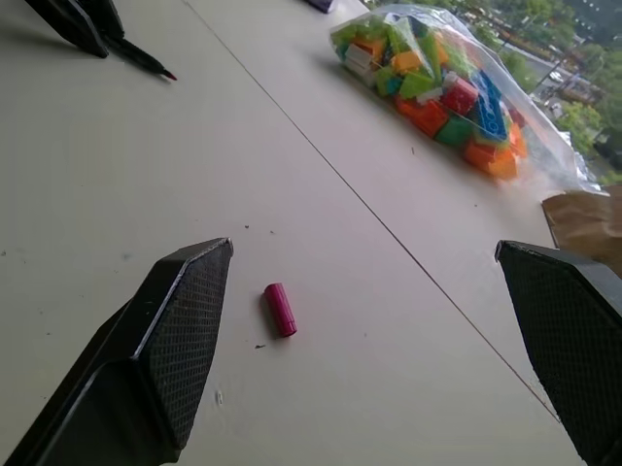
distance camera to the cap located at (280, 310) - 0.222m.
closer to viewer the point at (510, 172) vs the point at (351, 202) - The point at (351, 202).
depth reading for the point at (311, 57) - 0.499m.
viewer distance to the point at (531, 177) - 0.512m.
estimated depth of the point at (236, 48) - 0.431m.
the point at (383, 141) depth from viewpoint - 0.443m.
the point at (510, 172) to the cap located at (280, 310) straight line - 0.407m.
the point at (397, 219) depth - 0.354m.
